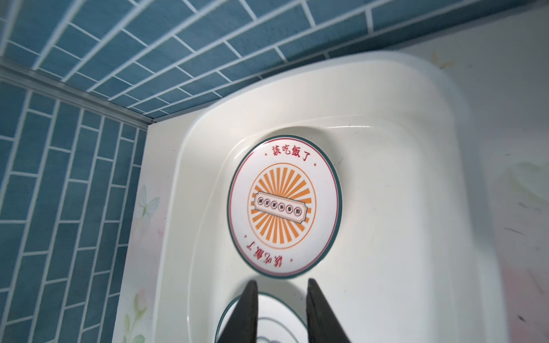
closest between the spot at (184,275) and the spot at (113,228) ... the spot at (184,275)
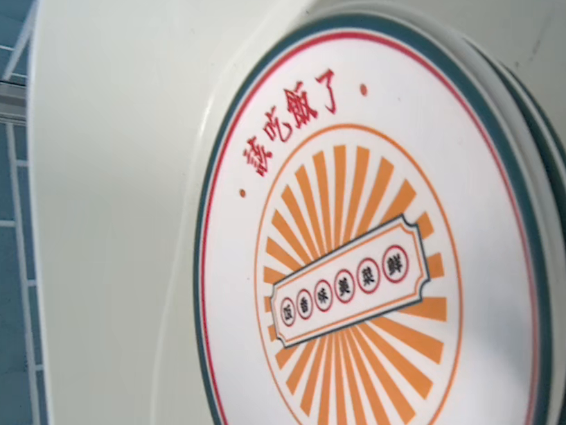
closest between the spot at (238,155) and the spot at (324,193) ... the spot at (324,193)
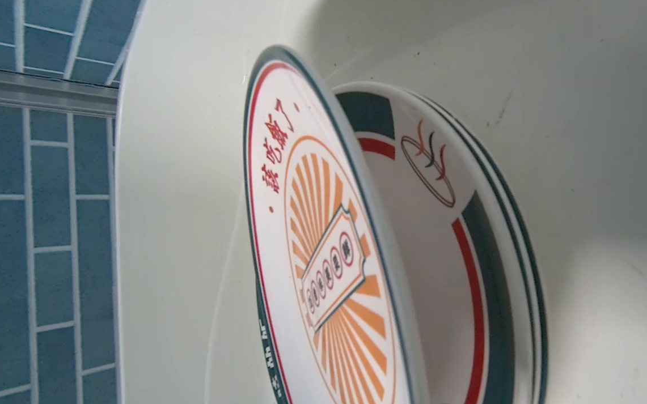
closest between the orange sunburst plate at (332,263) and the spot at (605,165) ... the spot at (605,165)
